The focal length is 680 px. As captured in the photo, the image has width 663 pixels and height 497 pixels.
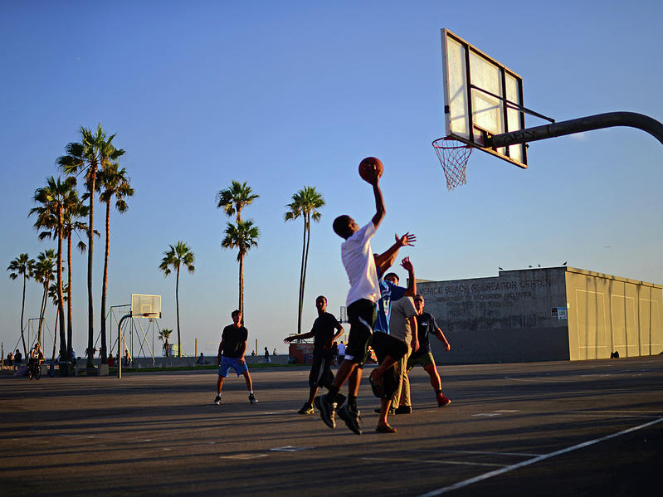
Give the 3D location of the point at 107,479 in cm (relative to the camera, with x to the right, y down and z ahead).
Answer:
(-187, 192, 572)

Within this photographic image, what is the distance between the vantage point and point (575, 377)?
2145cm

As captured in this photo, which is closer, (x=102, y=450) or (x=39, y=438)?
(x=102, y=450)

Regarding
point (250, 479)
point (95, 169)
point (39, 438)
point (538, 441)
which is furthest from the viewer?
point (95, 169)

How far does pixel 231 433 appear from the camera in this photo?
8.75 meters

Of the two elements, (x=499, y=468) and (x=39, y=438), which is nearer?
(x=499, y=468)

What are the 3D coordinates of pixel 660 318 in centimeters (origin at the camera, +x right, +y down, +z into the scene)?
(3168, 670, 6480)

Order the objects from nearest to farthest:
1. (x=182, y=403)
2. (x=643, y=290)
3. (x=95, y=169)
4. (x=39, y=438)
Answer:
(x=39, y=438), (x=182, y=403), (x=95, y=169), (x=643, y=290)

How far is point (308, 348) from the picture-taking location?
185ft

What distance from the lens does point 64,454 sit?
735 cm

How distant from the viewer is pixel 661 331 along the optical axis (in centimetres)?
6467

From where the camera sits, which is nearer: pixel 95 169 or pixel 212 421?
pixel 212 421

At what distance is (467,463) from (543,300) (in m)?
44.7

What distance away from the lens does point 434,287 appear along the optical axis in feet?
177

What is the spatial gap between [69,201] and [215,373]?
70.6ft

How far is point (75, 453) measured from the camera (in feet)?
24.2

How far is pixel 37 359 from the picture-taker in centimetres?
3743

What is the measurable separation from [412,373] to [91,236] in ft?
76.6

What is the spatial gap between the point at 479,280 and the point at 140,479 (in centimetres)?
4748

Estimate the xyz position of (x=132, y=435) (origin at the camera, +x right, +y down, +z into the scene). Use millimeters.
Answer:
(-2604, 2443, 8975)

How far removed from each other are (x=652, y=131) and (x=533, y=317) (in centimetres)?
4243

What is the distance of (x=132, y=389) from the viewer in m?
22.2

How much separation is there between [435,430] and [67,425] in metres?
5.88
